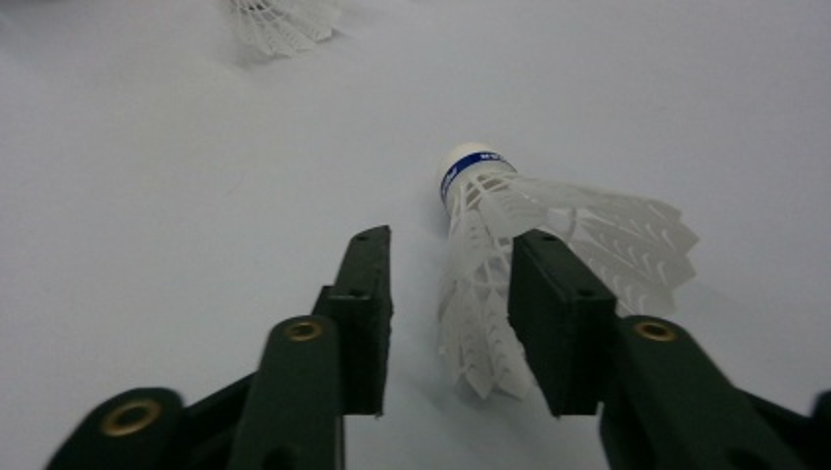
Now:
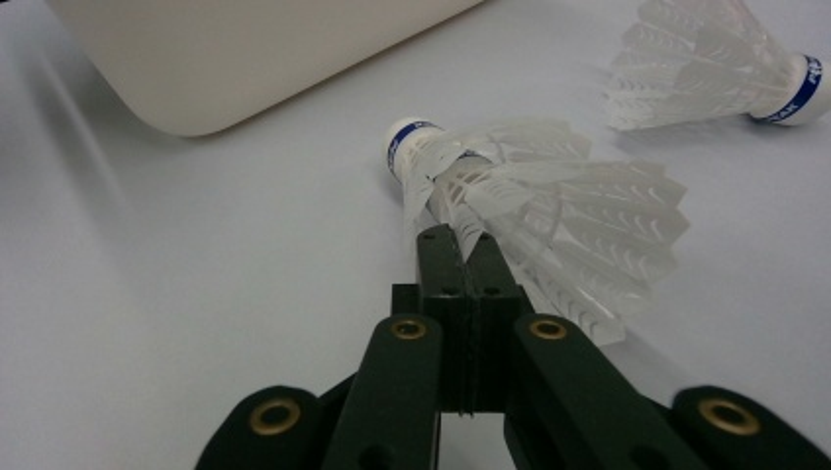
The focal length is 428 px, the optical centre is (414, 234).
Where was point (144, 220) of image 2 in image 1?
[31, 34]
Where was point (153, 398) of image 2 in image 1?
[51, 109]
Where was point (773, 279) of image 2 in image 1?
[454, 32]
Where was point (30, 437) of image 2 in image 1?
out of view
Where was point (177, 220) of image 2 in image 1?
[60, 33]
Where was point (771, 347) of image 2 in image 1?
[442, 57]
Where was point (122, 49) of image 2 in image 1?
out of view
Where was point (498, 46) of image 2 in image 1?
out of view
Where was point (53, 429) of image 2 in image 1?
out of view
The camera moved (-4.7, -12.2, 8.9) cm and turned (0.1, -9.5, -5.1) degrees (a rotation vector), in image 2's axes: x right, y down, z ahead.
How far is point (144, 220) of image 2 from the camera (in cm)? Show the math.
Same point in image 1: (31, 34)
Lens distortion: small
Corrected for the turn = (31, 34) rotated by (-0.1, 9.5, 5.1) degrees = (159, 31)
Disparity in y = 31 − 220 = -189 px
Pixels from centre = 31 − 234 = -203 px
Depth = (focal length × move down − pixels from centre × move ahead) / disparity = (428 × (-12.2) − (-203) × 8.9) / (-189) = (-5221.6 − (-1806.7)) / (-189) = -3414.9 / (-189) = 18.1 cm
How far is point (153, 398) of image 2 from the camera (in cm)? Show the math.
Same point in image 1: (51, 109)
Lens distortion: small
Corrected for the turn = (51, 109) rotated by (-0.1, 9.5, 5.1) degrees = (169, 98)
Disparity in y = 98 − 398 = -300 px
Pixels from centre = 98 − 234 = -136 px
Depth = (focal length × move down − pixels from centre × move ahead) / disparity = (428 × (-12.2) − (-136) × 8.9) / (-300) = (-5221.6 − (-1210.4)) / (-300) = -4011.2 / (-300) = 13.4 cm
